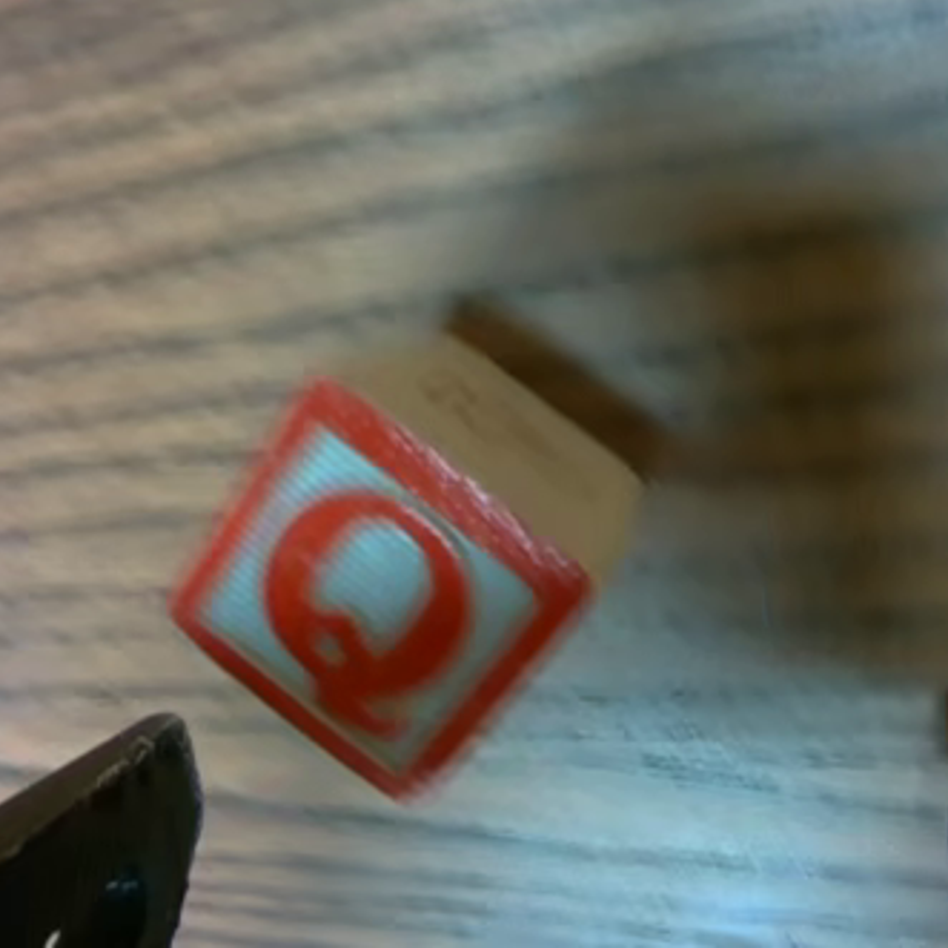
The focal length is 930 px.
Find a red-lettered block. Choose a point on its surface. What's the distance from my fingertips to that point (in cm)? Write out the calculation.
Where the fingertips would meet: at (567, 769), depth ~ 9.5 cm
Red-lettered block: at (416, 548), depth ~ 7.7 cm
Ahead = object depth - fingertip depth = 7.7 - 9.5 = -1.8 cm
Right of the fingertips ~ -1.2 cm
Down from the fingertips ~ -2.5 cm
Distance = sqrt(ahead**2 + right**2 + down**2) = sqrt((-1.8)**2 + (-1.2)**2 + (-2.5)**2) = 3.3 cm
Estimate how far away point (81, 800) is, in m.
0.074
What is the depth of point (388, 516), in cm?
7.7
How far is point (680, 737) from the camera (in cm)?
11.0
